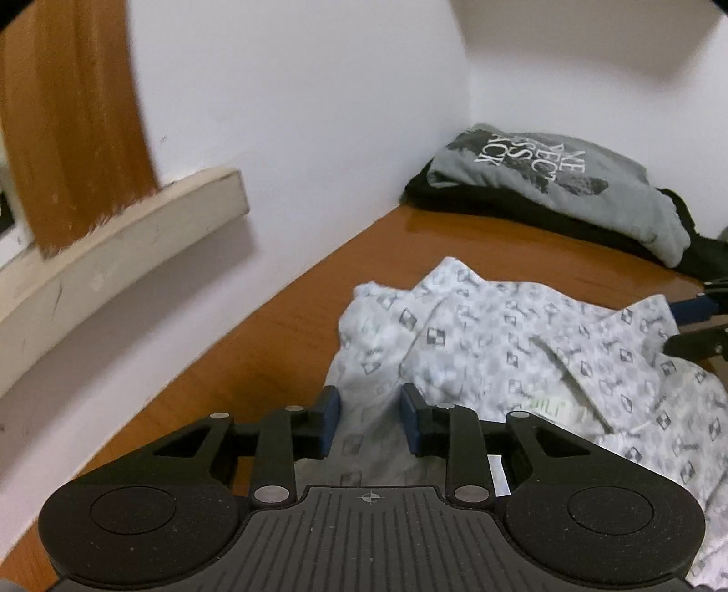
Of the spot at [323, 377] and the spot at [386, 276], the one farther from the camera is the spot at [386, 276].
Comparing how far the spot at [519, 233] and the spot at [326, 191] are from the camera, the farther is the spot at [519, 233].
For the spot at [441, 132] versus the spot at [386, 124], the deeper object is the spot at [441, 132].
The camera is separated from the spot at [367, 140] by 313 mm.
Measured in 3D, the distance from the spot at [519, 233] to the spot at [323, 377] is 254 mm.
